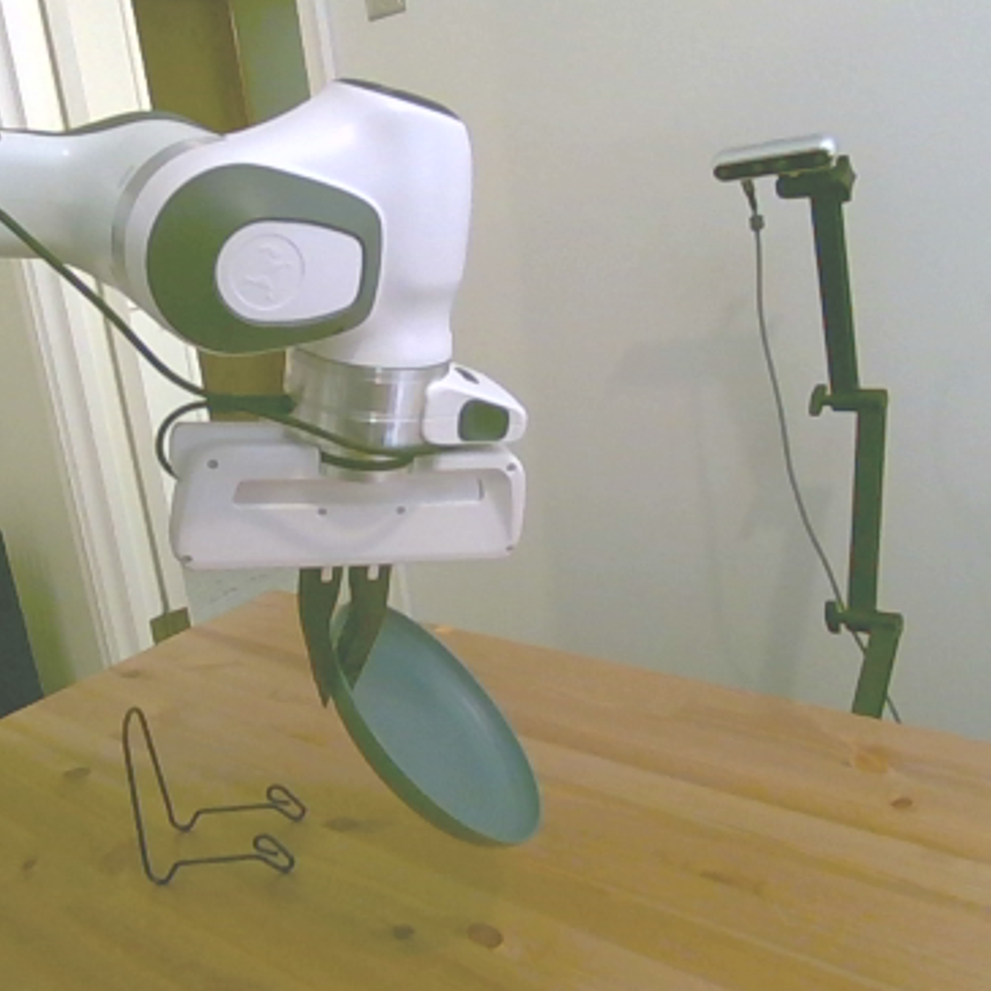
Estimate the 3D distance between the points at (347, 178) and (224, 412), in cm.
14.1
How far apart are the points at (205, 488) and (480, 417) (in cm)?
14.8
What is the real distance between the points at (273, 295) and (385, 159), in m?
0.084
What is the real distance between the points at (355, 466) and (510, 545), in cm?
11.5
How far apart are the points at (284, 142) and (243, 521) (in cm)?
19.7
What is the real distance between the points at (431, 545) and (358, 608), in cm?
5.7
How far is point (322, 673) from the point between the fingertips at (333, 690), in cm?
2.5
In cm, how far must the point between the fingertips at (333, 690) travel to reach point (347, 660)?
3.0
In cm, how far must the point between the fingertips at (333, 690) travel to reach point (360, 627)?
5.1
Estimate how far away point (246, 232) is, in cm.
45.7
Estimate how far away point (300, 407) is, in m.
0.552
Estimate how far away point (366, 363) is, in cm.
53.1
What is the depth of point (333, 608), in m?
0.615
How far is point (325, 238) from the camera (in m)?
0.473
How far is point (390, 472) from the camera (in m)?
0.571
